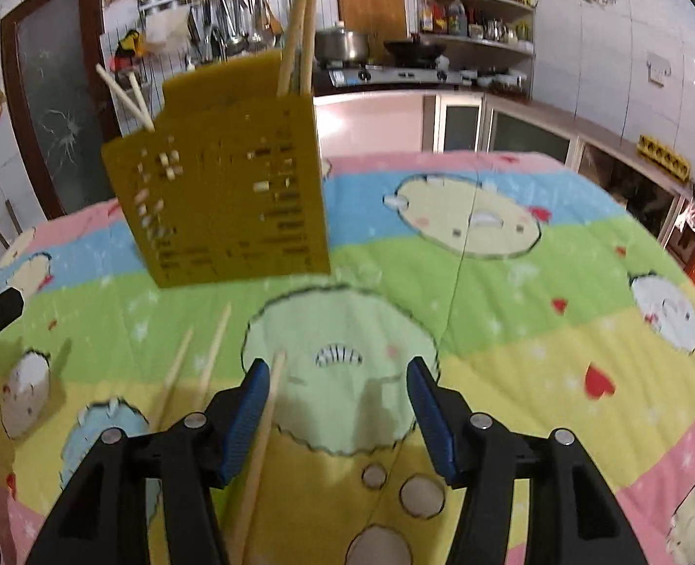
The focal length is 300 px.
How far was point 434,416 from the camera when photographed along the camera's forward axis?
85 mm

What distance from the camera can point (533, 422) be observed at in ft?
0.413

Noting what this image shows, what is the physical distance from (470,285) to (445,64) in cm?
172.3

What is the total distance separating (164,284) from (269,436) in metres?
0.160

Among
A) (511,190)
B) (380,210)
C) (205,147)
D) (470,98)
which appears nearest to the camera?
(205,147)

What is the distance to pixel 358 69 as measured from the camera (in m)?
0.981

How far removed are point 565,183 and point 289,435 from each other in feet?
1.368

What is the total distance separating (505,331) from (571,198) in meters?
0.246

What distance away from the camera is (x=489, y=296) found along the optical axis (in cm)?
19.1

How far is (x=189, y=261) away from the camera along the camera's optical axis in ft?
0.680

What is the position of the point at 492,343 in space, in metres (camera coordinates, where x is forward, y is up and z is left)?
(0.165, -0.037, -0.088)

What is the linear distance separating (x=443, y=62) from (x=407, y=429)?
178.8 cm

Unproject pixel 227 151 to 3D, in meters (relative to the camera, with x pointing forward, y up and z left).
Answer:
(0.159, 0.079, 0.071)

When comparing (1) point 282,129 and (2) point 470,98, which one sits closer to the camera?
(1) point 282,129

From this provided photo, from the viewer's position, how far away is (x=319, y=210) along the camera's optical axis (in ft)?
0.634

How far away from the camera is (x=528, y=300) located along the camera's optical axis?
183 millimetres

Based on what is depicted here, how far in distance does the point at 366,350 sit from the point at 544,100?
2.016m

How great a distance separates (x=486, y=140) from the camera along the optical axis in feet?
4.293

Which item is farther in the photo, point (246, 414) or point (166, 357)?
point (166, 357)

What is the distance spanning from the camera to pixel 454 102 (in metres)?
1.155

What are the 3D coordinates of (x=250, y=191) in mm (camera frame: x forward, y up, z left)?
(178, 58, 61)

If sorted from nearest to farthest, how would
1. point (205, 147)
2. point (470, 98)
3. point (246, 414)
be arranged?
point (246, 414), point (205, 147), point (470, 98)

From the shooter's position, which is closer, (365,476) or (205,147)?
(365,476)
